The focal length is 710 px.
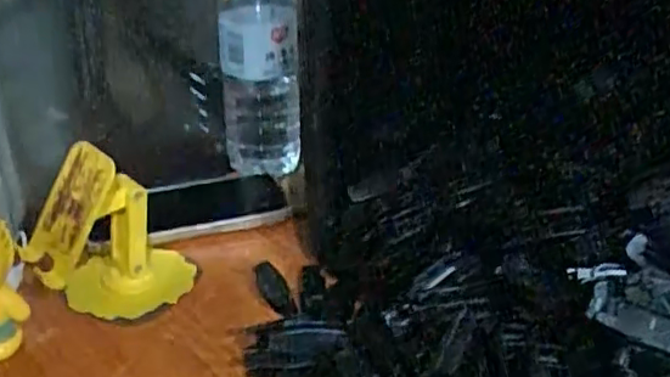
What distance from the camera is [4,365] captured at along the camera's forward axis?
1.422ft

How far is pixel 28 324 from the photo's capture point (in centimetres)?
44.5

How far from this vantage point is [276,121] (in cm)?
64.3

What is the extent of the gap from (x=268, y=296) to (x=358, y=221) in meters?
0.086

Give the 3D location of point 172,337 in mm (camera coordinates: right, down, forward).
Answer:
(-105, 96, 452)

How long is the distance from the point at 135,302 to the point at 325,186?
0.590 ft

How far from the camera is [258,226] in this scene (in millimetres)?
569

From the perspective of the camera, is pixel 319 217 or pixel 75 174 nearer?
pixel 75 174

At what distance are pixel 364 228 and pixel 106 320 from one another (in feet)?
0.622

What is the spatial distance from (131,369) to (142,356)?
0.012 metres

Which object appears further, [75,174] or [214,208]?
[214,208]

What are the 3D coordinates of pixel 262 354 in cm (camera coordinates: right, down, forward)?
(-4.5, 10.1, 43.0)

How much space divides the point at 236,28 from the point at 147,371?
0.999ft

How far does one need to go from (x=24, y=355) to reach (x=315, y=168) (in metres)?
0.288

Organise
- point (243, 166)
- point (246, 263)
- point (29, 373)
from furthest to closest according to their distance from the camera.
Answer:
point (243, 166) > point (246, 263) > point (29, 373)

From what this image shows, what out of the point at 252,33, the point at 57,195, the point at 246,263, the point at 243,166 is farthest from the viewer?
the point at 243,166

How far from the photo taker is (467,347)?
371 millimetres

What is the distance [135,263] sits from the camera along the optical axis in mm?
496

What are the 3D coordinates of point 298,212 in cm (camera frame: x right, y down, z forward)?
(-3.0, 1.9, 57.4)

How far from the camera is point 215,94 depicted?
0.660 m

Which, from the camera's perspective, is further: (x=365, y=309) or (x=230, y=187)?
(x=230, y=187)

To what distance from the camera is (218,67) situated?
619 mm

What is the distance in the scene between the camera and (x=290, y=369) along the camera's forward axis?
0.419 meters
